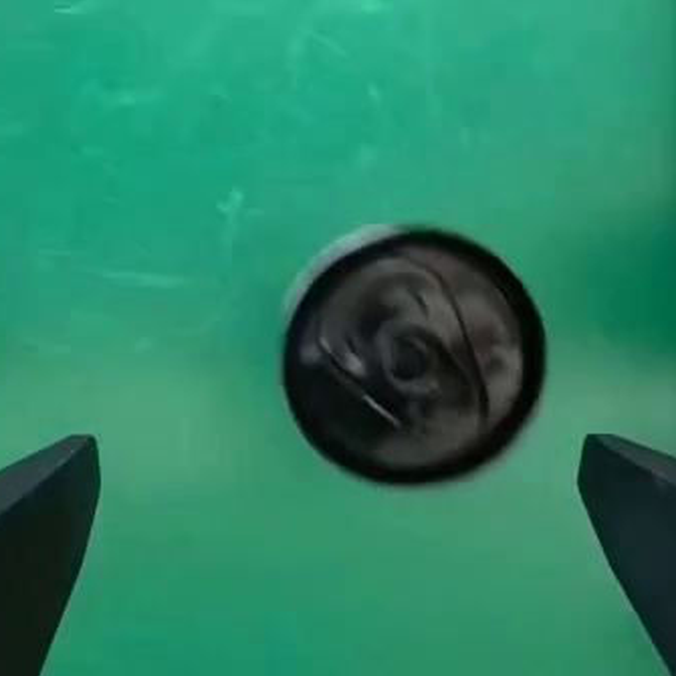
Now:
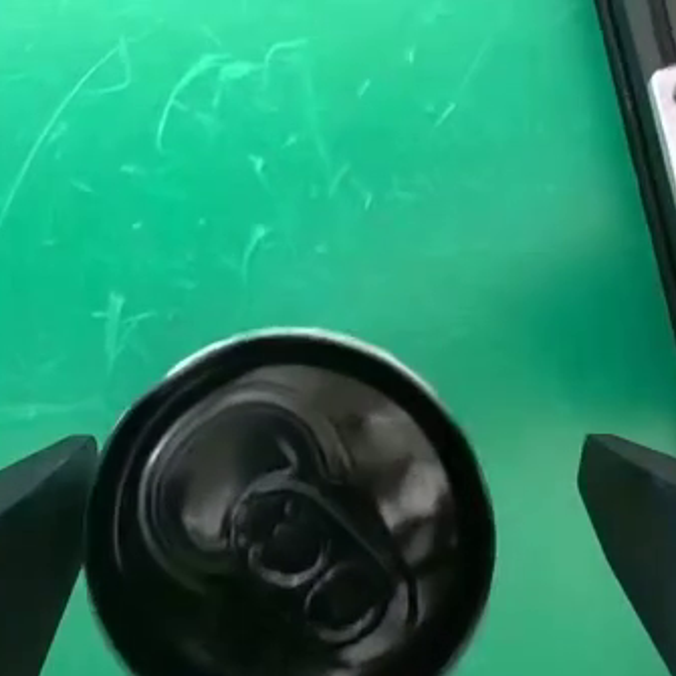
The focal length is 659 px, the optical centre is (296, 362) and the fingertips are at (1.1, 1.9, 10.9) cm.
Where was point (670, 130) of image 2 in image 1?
out of view
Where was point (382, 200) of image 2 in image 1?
[479, 143]
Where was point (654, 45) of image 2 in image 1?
out of view
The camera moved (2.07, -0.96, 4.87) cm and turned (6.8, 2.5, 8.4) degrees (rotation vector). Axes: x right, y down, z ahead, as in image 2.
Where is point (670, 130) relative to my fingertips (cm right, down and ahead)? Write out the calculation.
Same point in image 1: out of view, so can't triangulate
Depth ≈ 21.6 cm
Right of the camera ≈ 12.4 cm
Down from the camera ≈ -7.7 cm
From the fingertips = (right, down, depth) - fingertips = (12.4, -7.7, 21.6) - (1.1, 1.9, 10.9) = (11.3, -9.6, 10.7) cm
Would the fingertips close on that exact spot? no
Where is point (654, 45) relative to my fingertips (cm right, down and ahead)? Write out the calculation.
Same point in image 1: out of view, so can't triangulate
Depth ≈ 22.5 cm
Right of the camera ≈ 12.4 cm
Down from the camera ≈ -11.0 cm
From the fingertips = (right, down, depth) - fingertips = (12.4, -11.0, 22.5) - (1.1, 1.9, 10.9) = (11.3, -12.9, 11.6) cm
Would the fingertips close on that exact spot? no
